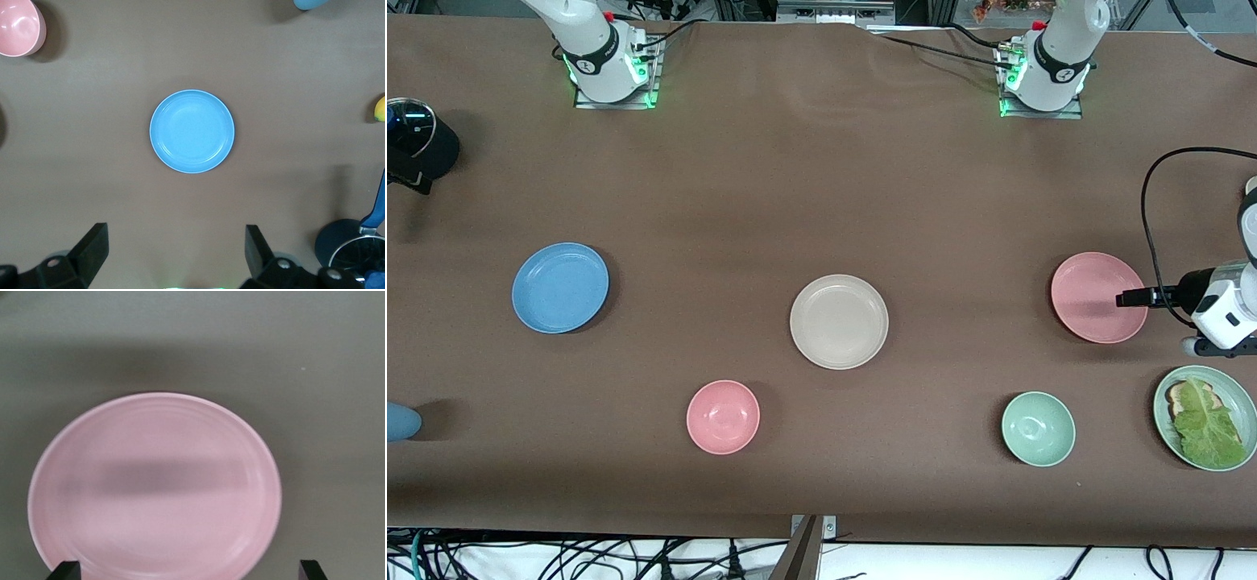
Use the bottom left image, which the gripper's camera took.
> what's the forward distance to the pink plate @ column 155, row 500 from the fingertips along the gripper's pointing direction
0.150 m
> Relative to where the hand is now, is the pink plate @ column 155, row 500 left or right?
left
